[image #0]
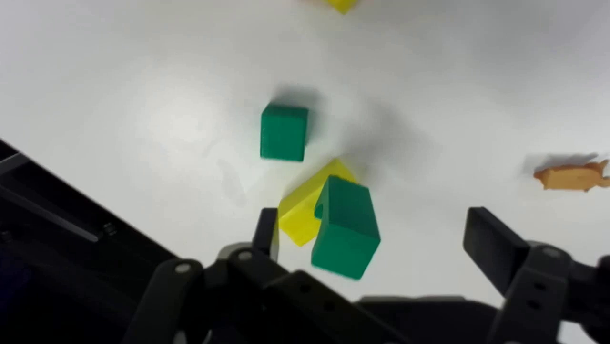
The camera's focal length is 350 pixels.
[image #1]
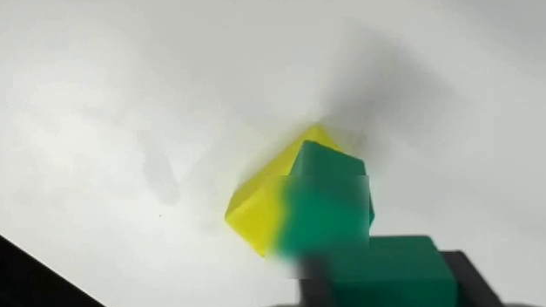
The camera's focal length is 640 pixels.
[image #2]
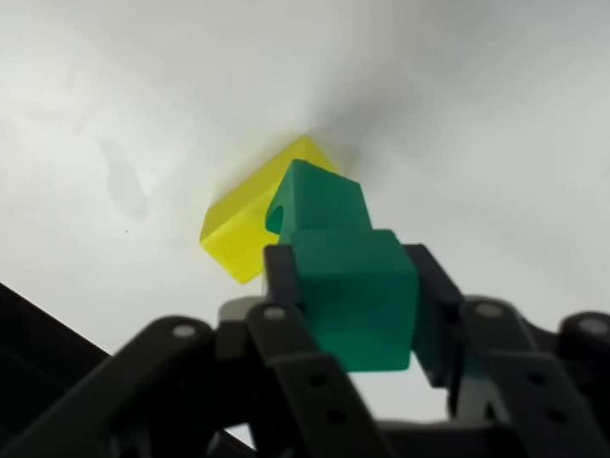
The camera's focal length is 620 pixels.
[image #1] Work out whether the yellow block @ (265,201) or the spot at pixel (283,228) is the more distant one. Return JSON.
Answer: {"answer": "yellow block @ (265,201)"}
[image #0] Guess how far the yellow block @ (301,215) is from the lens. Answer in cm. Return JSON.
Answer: {"answer_cm": 24.9}
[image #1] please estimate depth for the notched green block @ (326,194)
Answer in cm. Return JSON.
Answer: {"answer_cm": 23.3}
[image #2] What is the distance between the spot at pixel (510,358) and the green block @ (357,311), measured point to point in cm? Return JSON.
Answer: {"answer_cm": 5.1}
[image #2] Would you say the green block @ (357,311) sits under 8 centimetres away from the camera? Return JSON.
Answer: {"answer": false}
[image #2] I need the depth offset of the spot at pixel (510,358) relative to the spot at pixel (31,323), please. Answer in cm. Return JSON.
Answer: {"answer_cm": -107.3}
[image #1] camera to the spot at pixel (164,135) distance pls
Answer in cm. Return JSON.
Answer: {"answer_cm": 32.2}
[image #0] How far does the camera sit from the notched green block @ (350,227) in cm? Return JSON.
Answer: {"answer_cm": 18.2}
